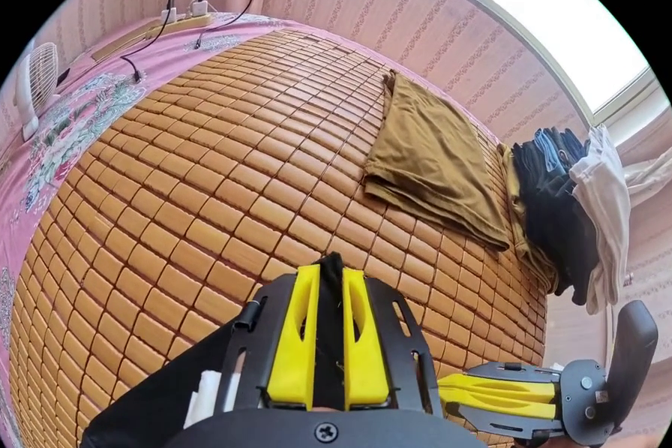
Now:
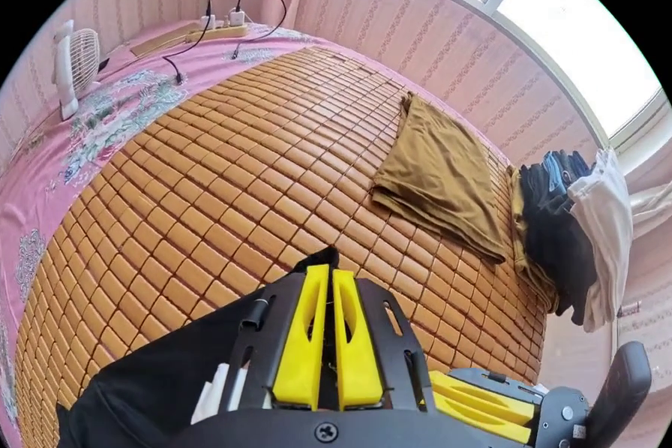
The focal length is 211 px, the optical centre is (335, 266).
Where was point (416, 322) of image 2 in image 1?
[427, 328]
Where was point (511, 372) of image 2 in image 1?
[520, 361]
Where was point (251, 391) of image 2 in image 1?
on the gripper
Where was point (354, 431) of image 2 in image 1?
on the gripper
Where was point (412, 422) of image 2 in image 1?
on the gripper
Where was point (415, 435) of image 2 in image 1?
on the gripper
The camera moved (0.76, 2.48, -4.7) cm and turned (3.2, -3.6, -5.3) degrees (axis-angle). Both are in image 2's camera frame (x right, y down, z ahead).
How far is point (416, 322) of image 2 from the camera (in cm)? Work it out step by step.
In image 1: (427, 328)
Lens distortion: too large to triangulate
Depth ≈ 29.4 cm
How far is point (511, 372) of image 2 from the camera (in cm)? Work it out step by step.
In image 1: (520, 361)
Lens distortion: too large to triangulate
Depth ≈ 31.7 cm
